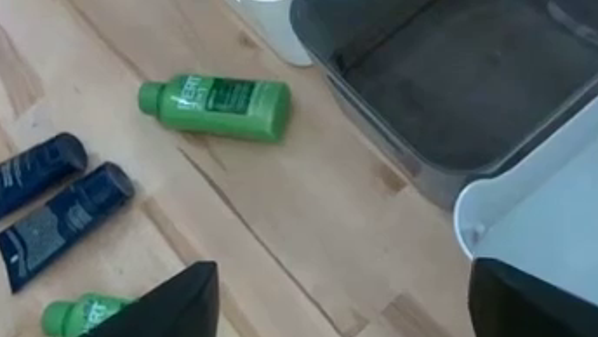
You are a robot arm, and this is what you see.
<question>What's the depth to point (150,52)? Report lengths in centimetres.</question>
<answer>41.8 cm</answer>
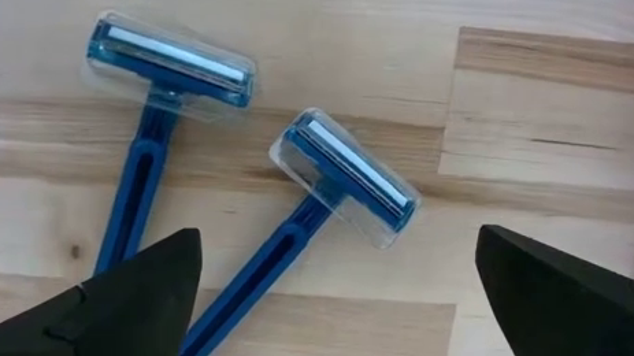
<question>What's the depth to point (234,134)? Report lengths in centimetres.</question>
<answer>13.2 cm</answer>
